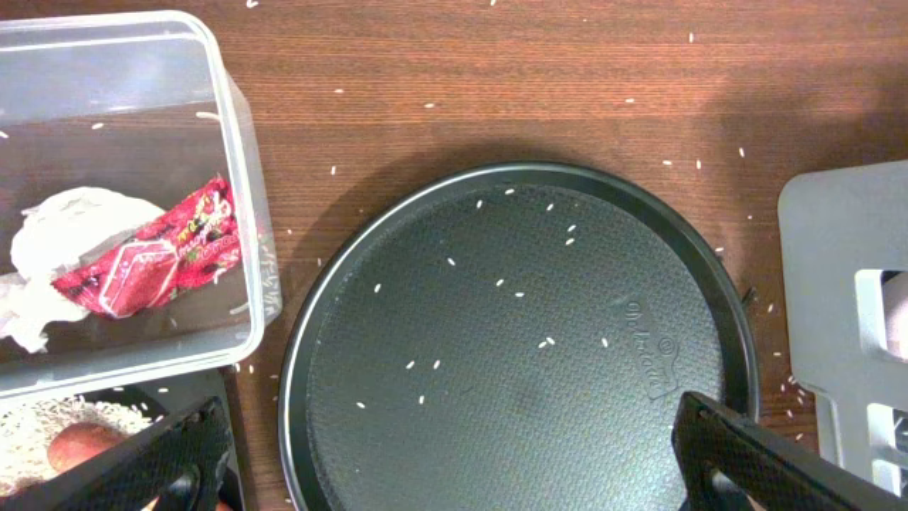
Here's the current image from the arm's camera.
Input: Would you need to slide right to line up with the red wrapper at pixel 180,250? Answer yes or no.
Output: no
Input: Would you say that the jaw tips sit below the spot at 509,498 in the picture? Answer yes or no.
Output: No.
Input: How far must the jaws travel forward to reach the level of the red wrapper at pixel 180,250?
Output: Close to 215 mm.
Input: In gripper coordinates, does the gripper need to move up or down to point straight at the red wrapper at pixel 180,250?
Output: Shift down.
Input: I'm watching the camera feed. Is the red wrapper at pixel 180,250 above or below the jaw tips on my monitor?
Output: In the shot, the red wrapper at pixel 180,250 is above the jaw tips.
